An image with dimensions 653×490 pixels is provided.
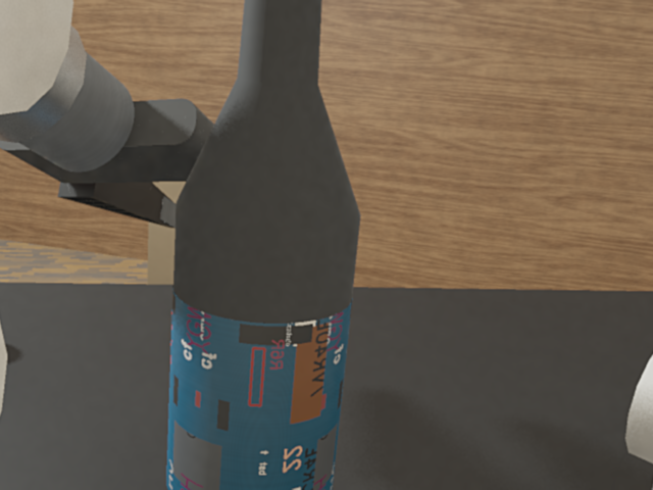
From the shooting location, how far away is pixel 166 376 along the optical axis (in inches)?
21.64

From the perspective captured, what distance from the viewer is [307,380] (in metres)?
0.291

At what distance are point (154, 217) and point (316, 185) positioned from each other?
26.0 centimetres

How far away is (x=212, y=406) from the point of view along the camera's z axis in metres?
0.290

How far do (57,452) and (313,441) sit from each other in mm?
214

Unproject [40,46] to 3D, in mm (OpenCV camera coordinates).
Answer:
(-110, -76, 279)

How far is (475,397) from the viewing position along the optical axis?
1.852 ft

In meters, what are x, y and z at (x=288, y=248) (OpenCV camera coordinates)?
(-0.014, 0.001, 0.271)

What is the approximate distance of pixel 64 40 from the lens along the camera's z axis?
294mm

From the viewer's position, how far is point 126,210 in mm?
483

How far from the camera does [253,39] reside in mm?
274

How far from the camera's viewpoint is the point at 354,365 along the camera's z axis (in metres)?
0.598

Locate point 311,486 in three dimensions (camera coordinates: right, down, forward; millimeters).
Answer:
(-6, 102, 311)

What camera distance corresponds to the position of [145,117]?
1.218ft
